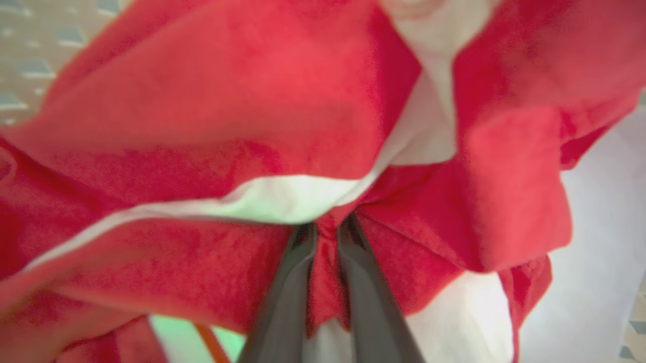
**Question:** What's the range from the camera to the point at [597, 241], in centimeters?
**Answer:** 20.3 centimeters

